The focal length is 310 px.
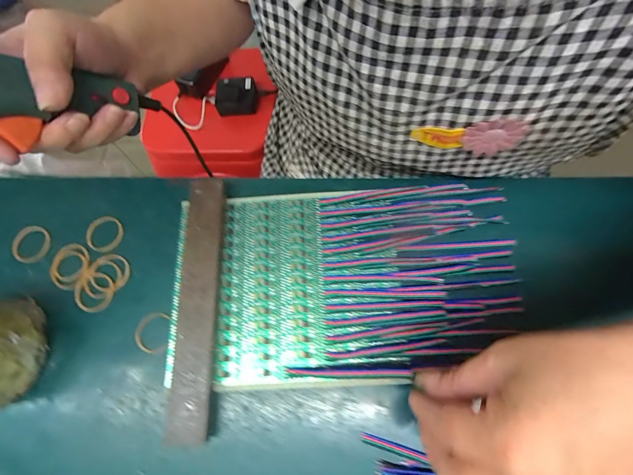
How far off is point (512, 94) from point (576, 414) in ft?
0.547

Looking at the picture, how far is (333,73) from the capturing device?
219 mm

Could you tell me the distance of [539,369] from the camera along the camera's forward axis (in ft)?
0.455

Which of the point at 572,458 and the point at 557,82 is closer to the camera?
the point at 572,458

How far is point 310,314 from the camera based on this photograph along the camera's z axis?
25.7 centimetres

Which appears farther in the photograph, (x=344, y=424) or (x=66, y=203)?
(x=66, y=203)

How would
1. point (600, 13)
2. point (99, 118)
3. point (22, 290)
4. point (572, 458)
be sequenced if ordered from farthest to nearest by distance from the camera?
1. point (22, 290)
2. point (99, 118)
3. point (600, 13)
4. point (572, 458)

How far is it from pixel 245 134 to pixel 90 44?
46.9 centimetres

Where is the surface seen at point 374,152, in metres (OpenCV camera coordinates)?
(0.049, -0.072, 0.260)

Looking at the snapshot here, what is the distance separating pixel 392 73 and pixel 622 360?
18.4 cm

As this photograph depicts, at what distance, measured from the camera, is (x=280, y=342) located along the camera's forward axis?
0.252 metres

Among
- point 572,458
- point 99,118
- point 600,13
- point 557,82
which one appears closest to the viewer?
point 572,458

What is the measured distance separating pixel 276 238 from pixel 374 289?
98 mm

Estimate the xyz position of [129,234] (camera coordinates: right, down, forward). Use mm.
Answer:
(-175, -3, 288)

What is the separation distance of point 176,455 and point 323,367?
0.415ft

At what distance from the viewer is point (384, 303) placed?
0.257 meters

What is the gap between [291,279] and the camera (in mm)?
266

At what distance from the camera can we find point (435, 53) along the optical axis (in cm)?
17.6

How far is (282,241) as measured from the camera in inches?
10.90

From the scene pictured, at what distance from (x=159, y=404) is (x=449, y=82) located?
309 millimetres

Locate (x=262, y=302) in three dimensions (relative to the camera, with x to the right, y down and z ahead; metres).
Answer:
(-0.046, 0.055, 0.263)

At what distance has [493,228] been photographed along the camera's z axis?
10.53 inches

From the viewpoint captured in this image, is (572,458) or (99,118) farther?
(99,118)
